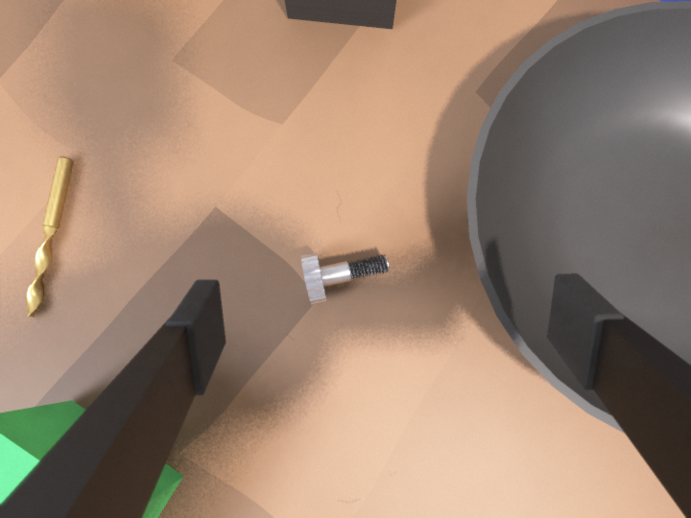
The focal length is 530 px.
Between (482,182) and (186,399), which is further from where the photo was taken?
(482,182)

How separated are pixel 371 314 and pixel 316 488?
68 millimetres

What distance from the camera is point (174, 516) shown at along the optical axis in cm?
19.5

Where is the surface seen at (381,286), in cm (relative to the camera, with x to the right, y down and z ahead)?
(1.4, 1.1, 20.9)

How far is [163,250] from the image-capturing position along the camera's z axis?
0.213m

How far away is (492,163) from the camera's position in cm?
19.1

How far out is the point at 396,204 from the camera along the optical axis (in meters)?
0.215

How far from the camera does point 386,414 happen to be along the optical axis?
0.659 feet

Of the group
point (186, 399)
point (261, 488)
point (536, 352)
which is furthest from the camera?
point (261, 488)

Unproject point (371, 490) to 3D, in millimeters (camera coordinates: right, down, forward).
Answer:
(10, 86, 196)

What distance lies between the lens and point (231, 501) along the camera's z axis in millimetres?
196

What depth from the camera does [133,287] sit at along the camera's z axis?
0.210m

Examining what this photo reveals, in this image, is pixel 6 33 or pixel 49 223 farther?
pixel 6 33

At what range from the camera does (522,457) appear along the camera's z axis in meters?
0.198

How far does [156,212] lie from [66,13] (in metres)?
0.101

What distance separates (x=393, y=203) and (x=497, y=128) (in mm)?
50

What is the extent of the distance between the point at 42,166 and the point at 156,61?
0.065 m
